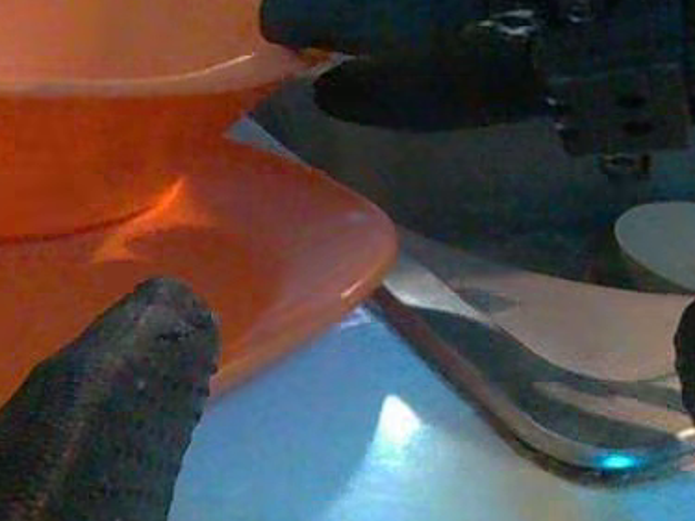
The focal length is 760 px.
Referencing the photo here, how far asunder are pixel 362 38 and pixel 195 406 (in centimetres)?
11.1

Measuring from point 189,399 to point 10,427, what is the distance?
0.99 inches

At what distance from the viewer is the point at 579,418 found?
0.14 meters

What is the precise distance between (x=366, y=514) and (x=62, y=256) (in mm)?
112

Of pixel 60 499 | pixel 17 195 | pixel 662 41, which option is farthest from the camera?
pixel 17 195

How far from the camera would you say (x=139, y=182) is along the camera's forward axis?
20.2 centimetres

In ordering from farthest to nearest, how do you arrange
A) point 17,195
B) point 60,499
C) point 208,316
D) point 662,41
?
point 17,195
point 662,41
point 208,316
point 60,499

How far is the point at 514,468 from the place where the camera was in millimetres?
135

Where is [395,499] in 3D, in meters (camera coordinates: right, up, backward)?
(0.008, -0.041, -0.128)

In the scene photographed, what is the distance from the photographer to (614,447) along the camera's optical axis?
135 mm

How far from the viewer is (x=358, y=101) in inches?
8.15

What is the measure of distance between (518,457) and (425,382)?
27mm

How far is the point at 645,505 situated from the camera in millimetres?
128

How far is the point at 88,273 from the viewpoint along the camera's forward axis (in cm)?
18.8

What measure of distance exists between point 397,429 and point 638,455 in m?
0.04

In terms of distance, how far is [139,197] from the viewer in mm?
209

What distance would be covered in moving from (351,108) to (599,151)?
0.07 meters

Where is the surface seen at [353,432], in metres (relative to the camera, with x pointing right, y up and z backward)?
(0.001, -0.033, -0.143)

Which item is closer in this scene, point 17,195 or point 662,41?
point 662,41

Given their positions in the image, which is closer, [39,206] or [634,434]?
[634,434]

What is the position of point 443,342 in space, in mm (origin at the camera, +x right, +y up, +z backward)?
(21, -18, -161)

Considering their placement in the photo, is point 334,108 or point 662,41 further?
point 334,108

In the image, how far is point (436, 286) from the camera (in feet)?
0.61
